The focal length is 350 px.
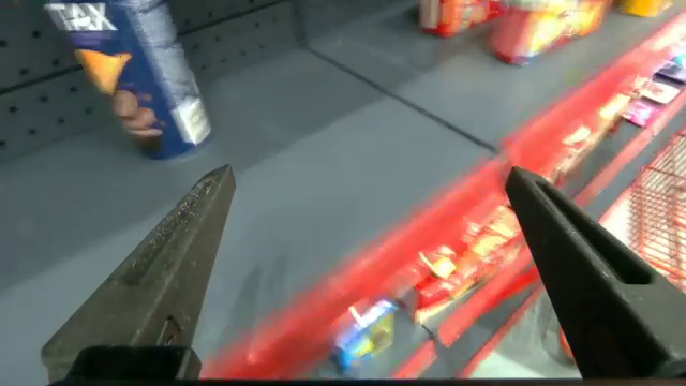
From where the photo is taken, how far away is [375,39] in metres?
0.451

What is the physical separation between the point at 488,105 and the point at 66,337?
35.2 cm

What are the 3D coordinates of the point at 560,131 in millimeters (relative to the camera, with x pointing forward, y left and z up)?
(338, -209, 63)

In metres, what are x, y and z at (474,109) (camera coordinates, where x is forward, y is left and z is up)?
(0.335, -0.125, 0.083)

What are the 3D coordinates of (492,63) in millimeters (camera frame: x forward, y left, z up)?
(392, -167, 148)

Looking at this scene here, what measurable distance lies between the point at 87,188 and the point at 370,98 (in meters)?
0.265

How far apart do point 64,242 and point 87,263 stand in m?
0.032

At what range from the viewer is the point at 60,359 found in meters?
0.064

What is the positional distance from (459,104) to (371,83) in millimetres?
96

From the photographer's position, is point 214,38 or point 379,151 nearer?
point 379,151

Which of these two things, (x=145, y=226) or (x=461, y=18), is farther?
(x=461, y=18)

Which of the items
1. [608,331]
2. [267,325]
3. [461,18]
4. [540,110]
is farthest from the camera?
[461,18]

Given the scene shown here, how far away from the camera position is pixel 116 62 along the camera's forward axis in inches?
9.64

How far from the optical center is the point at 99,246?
0.252 m

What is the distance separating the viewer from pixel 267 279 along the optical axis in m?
0.225

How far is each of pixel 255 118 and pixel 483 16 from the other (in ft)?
1.061

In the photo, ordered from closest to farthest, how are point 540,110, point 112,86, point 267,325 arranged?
point 267,325, point 112,86, point 540,110

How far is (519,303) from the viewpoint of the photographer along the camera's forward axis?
3.391 feet

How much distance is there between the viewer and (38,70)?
0.309m

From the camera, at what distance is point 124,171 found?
1.008 ft

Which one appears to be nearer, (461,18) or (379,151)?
(379,151)

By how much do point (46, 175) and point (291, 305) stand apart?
0.855 ft

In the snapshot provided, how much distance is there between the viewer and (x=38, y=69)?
0.309 metres
